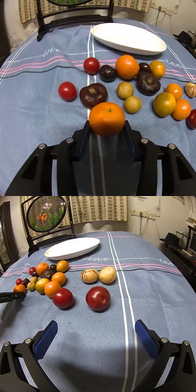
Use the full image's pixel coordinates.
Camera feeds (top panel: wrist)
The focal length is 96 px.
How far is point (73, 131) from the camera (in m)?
0.117
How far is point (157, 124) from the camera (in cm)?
13.1
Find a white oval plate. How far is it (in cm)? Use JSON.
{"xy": [153, 47], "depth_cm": 26.3}
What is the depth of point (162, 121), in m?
0.135
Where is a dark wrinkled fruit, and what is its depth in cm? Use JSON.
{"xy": [93, 95], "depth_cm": 13.2}
